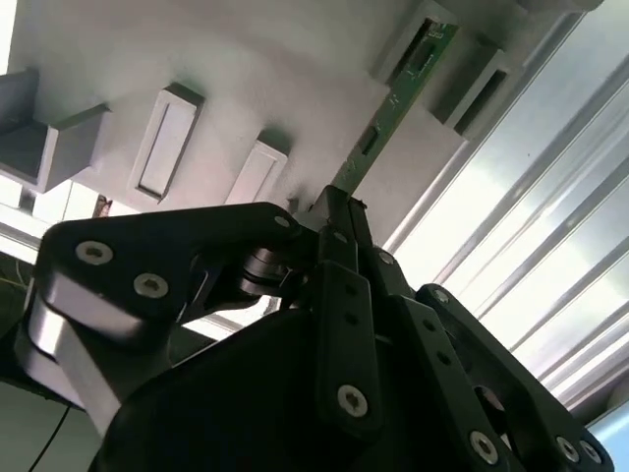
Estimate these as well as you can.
Question: Which of the point at (26, 168) or the point at (541, 436) is the shorter distance from the camera?
Answer: the point at (541, 436)

Question: Can you tell me which is farther away, the point at (398, 347) or the point at (36, 120)?
Answer: the point at (36, 120)

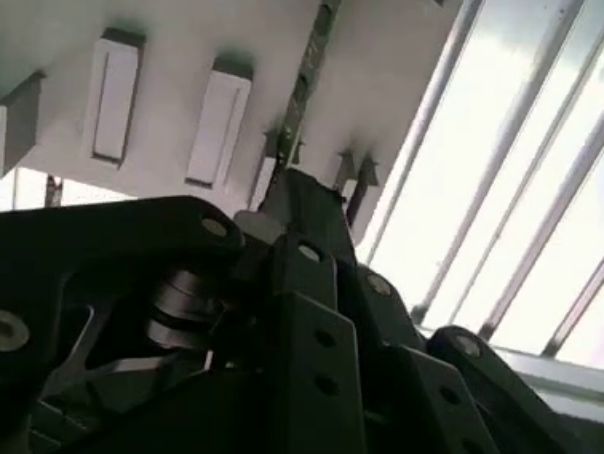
Question: Which of the point at (313, 366) or the point at (435, 96) is the shorter distance from the camera?
Answer: the point at (313, 366)

Question: Can you tell me which is farther away, the point at (328, 39) or the point at (147, 354)?
Answer: the point at (328, 39)

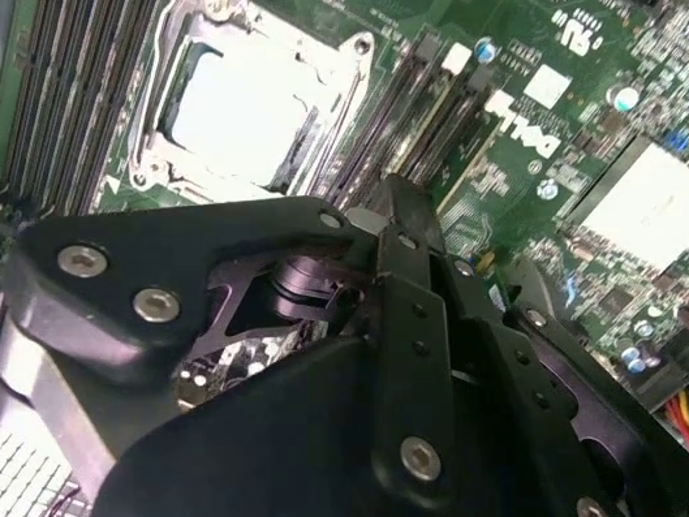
Question: Which of the point at (365, 225) or the point at (7, 332) is the shorter distance from the camera?
Answer: the point at (7, 332)

Question: Can you tell me which is farther away, the point at (603, 141) or the point at (642, 319)?
Answer: the point at (642, 319)

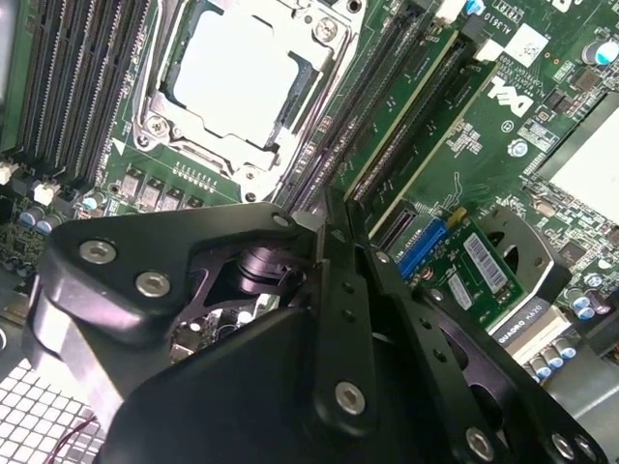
Question: Which of the point at (509, 391) or the point at (535, 238) is the shorter distance from the camera?
Answer: the point at (509, 391)

Question: Can you tell me which is farther away, the point at (216, 14) or the point at (462, 130)?
Answer: the point at (462, 130)

